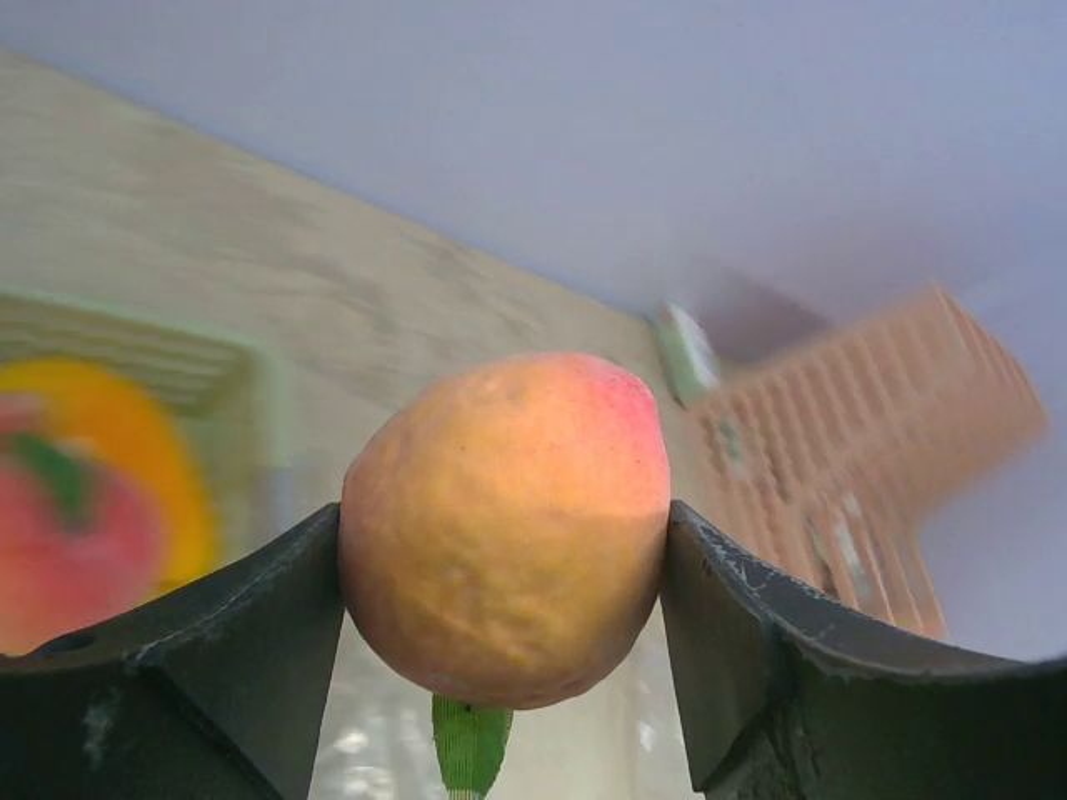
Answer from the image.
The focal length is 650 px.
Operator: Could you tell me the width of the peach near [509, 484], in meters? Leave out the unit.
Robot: 0.061
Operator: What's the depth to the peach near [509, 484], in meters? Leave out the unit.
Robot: 0.109
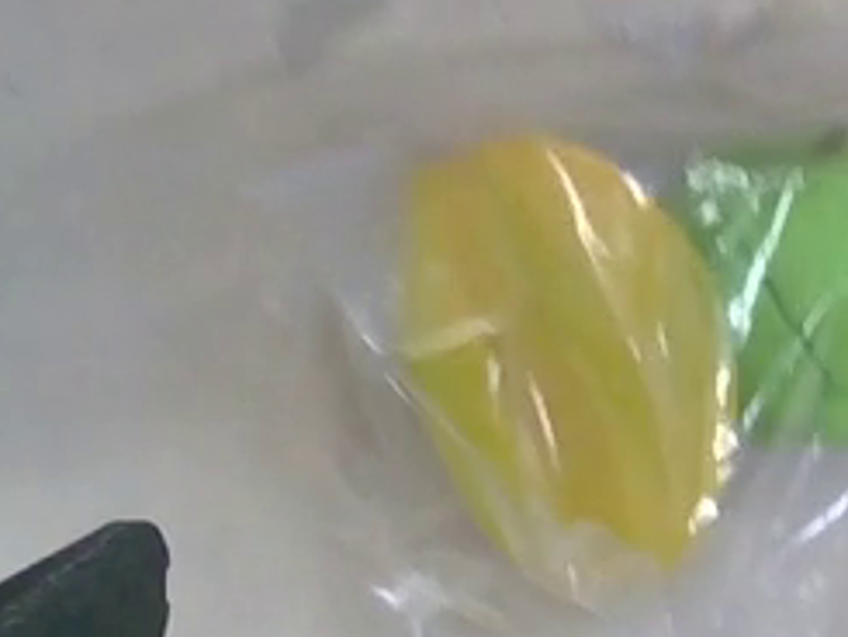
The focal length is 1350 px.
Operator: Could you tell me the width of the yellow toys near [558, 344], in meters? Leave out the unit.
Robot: 0.060
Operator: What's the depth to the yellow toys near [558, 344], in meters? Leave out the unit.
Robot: 0.241
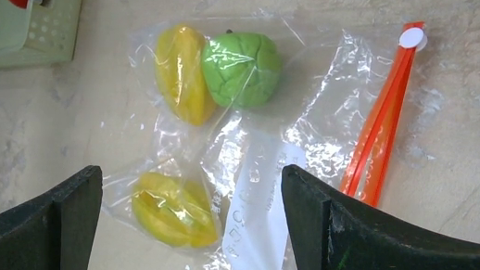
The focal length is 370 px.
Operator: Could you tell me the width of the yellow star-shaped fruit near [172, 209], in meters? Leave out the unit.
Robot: 0.060
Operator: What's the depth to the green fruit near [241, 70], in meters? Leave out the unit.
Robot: 0.287
